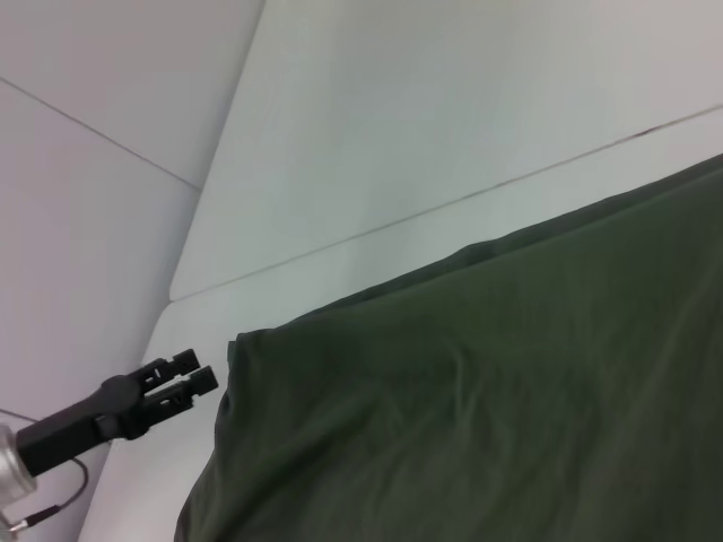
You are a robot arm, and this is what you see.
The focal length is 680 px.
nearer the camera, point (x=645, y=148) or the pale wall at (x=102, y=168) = point (x=645, y=148)
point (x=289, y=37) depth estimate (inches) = 40
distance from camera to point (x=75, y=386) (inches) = 36
